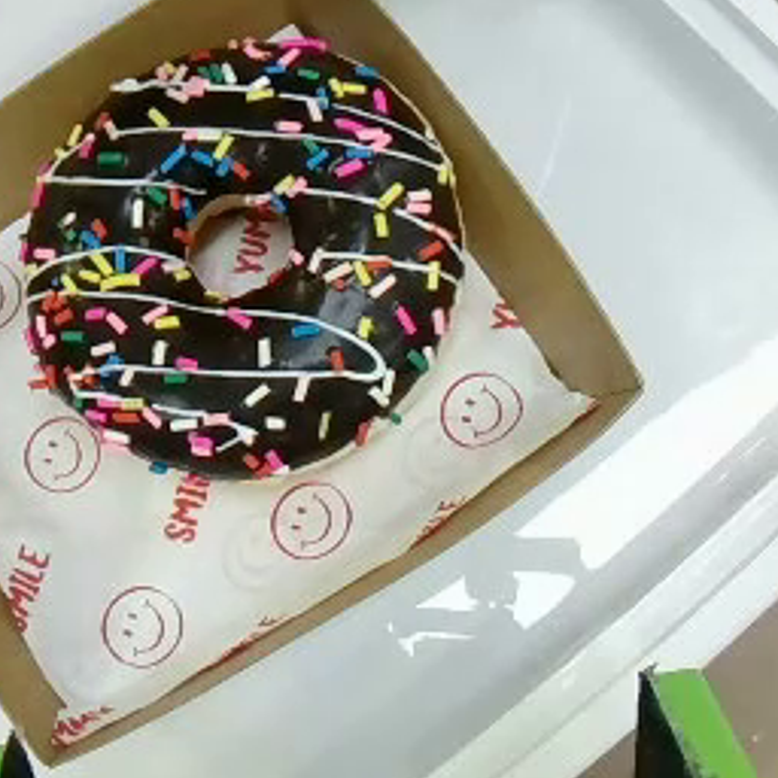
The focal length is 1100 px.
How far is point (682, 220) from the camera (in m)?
0.237
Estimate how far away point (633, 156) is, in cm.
24.1
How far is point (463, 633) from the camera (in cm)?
23.3
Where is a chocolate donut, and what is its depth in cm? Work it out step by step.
Pixel: (256, 381)
Edge pixels: (25, 267), (460, 249)
Apparent size = sqrt((460 - 25)**2 + (267 - 249)**2) = 435 px
Physical size ~ 8.9 cm
Distance from the camera = focal length * physical size / apparent size = 1100 * 8.9 / 435 = 22.5 cm
